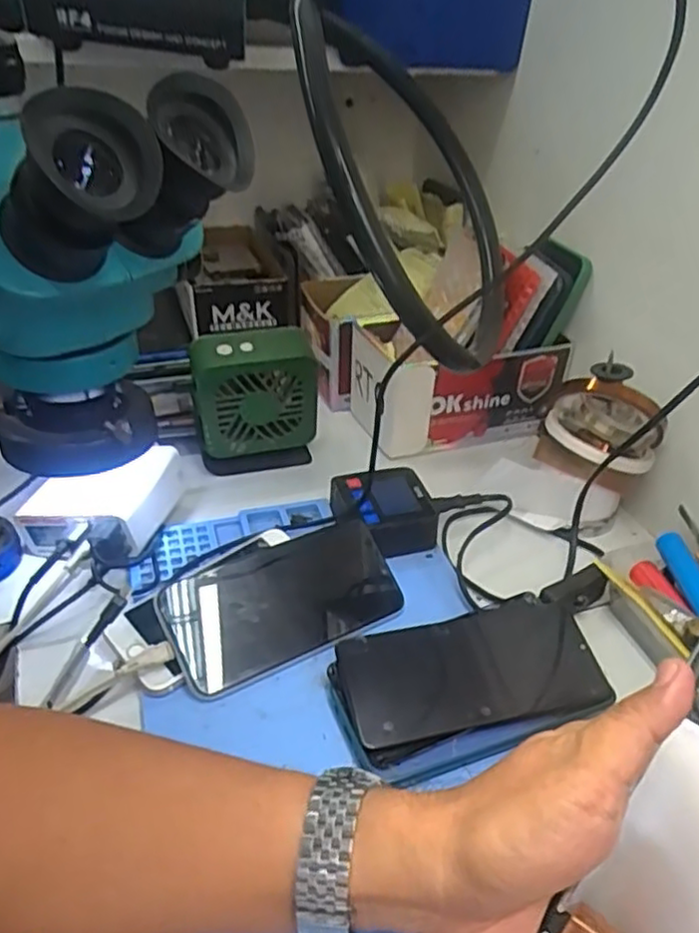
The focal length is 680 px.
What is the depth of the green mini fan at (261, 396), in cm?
56.8
